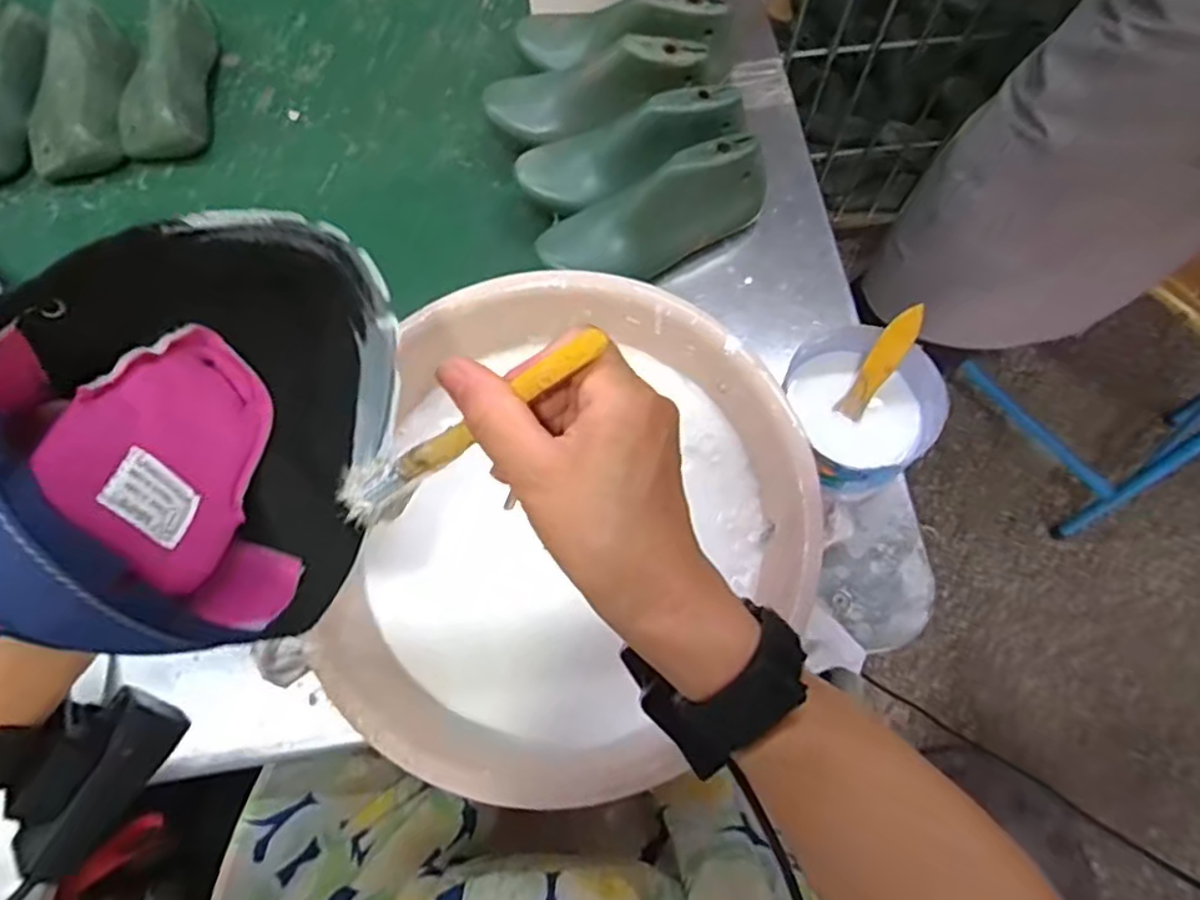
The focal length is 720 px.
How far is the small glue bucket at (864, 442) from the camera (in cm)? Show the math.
Opposite edges: (830, 330), (892, 481)
Actual size ≈ 11.7 cm
Size in pixels = sqrt((892 - 830)^2 + (481 - 330)^2) = 163 px
Depth = focal length * actual size / size in pixels = 720 * 11.7 / 163 = 51.7 cm
